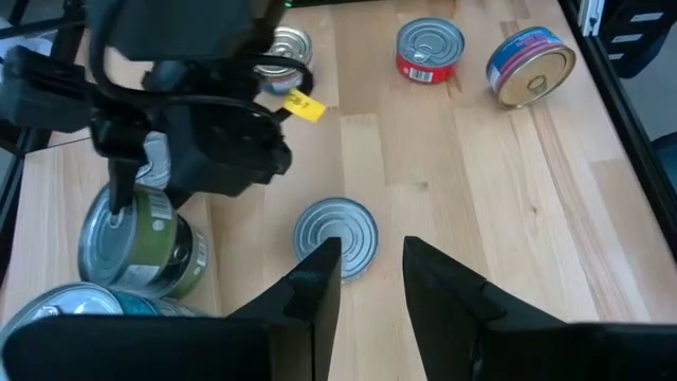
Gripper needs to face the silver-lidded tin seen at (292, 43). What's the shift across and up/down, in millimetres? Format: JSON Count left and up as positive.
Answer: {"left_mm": 73, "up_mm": 85}
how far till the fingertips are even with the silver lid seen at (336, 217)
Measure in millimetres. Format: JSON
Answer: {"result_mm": 222}
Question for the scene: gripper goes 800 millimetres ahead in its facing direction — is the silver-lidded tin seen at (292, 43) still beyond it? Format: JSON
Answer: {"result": false}
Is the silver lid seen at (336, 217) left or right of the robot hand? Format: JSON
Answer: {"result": "left"}
